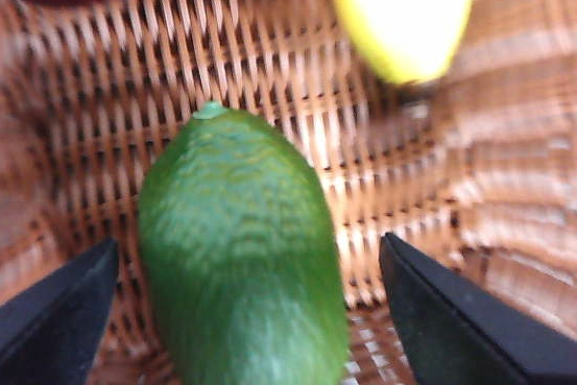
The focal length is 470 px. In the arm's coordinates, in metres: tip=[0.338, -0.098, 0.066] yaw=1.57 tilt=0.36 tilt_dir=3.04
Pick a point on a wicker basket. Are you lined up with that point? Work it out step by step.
Wicker basket: pixel (47, 109)
Where the gripper would land: (254, 249)
Offset right in the image ≈ -0.065 m
Offset up in the image ≈ 0.039 m
Image right, in the arm's axes = (cos(yaw), sin(yaw)) = (cos(1.57), sin(1.57)) = (0.001, 1.000)
Image up, in the arm's axes = (-sin(yaw), cos(yaw)) = (-1.000, 0.001)
Move = offset right × image right + offset up × image up = -0.065 × (0.001, 1.000) + 0.039 × (-1.000, 0.001) = (-0.039, -0.065) m
Goal = tip + move = (0.338, -0.098) + (-0.039, -0.065) = (0.299, -0.163) m
Length of the move = √((-0.039)² + (-0.065)²) = 0.076 m
Lined up (within 0.02 m)? 0.076 ≥ 0.02, so no
